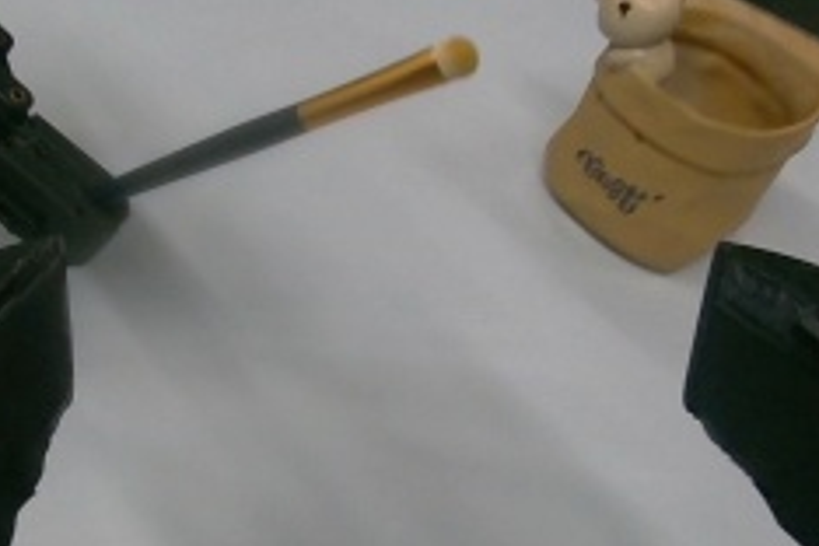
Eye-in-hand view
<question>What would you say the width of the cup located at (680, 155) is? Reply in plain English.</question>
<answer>I'd estimate 7.6 cm.</answer>
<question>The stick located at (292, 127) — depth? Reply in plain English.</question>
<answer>Somewhere near 18.0 cm.</answer>
